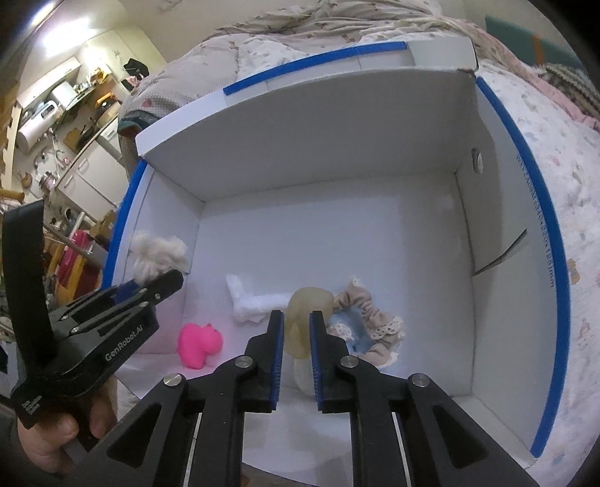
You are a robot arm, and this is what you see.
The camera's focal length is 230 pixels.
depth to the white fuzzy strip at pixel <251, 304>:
8 in
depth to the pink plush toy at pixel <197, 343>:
8 in
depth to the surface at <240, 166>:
9 in
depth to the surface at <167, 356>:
9 in
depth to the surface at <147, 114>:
14 in
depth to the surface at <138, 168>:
8 in
